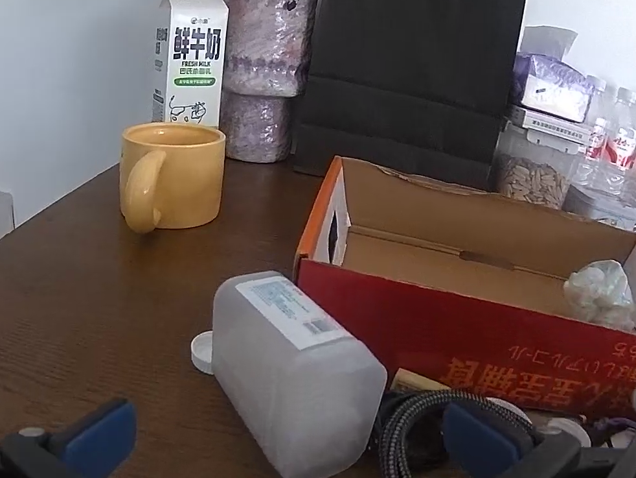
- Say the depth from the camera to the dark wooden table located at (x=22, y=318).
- 27.7 cm
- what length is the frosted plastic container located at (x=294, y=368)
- 10.0 cm
